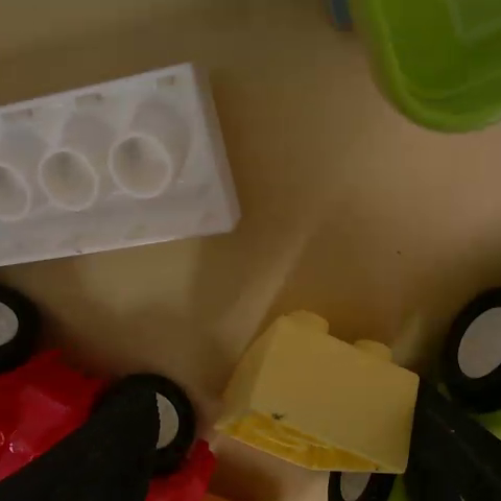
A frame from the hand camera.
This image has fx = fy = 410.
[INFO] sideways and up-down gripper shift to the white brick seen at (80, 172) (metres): left: 0.042 / up: 0.051
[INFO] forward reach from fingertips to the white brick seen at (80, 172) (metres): 0.014
